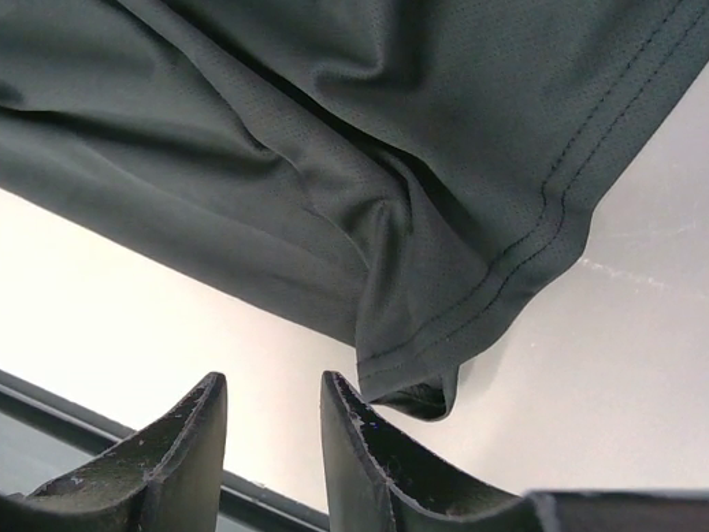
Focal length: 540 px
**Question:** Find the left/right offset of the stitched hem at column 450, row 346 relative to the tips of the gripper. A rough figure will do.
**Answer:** The left-right offset of the stitched hem at column 450, row 346 with respect to the end effector is 6 centimeters right.

